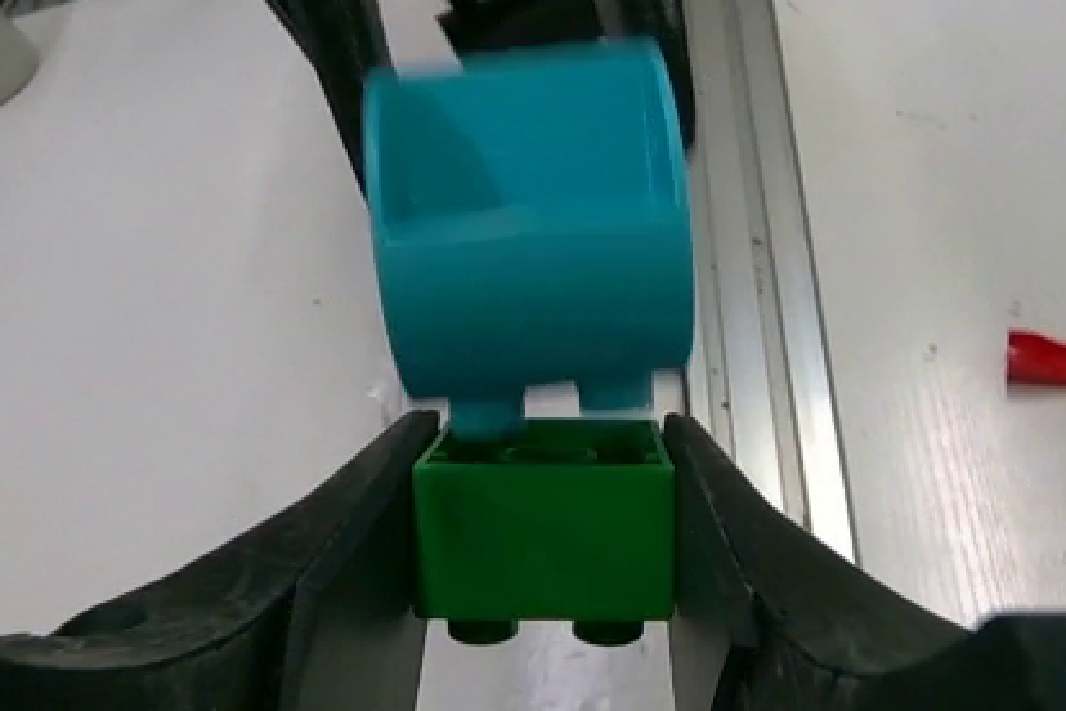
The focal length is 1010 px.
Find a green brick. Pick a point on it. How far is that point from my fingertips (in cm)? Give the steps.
Where the fingertips would meet: at (549, 437), depth ~ 14.9 cm
Green brick: at (547, 521), depth ~ 11.8 cm
Forward = object depth - fingertip depth = 11.8 - 14.9 = -3.1 cm
Right of the fingertips ~ 0.1 cm
Down from the fingertips ~ 0.6 cm
Distance = sqrt(forward**2 + right**2 + down**2) = sqrt((-3.1)**2 + 0.1**2 + 0.6**2) = 3.2 cm
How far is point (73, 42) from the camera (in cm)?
83.3
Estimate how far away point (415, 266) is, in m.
0.108
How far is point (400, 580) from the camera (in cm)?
11.4
